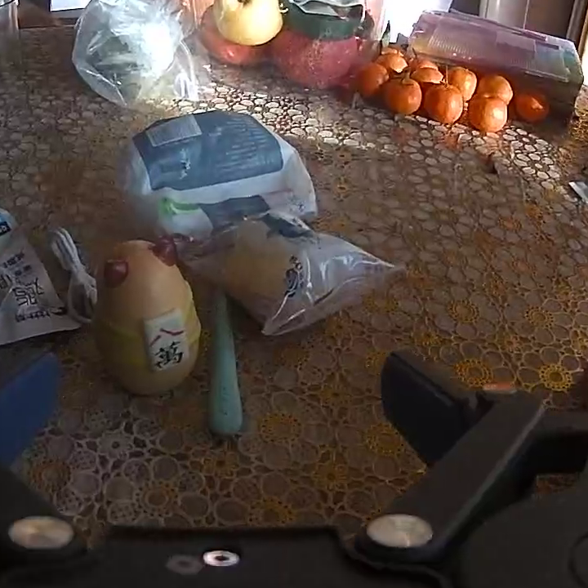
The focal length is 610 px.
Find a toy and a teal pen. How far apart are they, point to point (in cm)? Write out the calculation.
Toy: at (147, 318), depth ≈ 25.2 cm
Teal pen: at (222, 367), depth ≈ 29.2 cm
Offset across the image ≈ 4.5 cm
Depth offset = 29.2 − 25.2 = 4.0 cm
Distance = √(offset across the image² + depth offset²) = √(4.5² + 4.0²) = 6.0 cm
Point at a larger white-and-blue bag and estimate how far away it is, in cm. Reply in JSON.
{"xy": [211, 163], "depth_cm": 39.0}
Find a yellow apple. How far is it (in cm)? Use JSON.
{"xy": [249, 9], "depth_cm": 52.2}
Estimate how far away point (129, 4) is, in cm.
54.1
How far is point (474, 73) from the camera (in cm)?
55.5
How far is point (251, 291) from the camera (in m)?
0.309
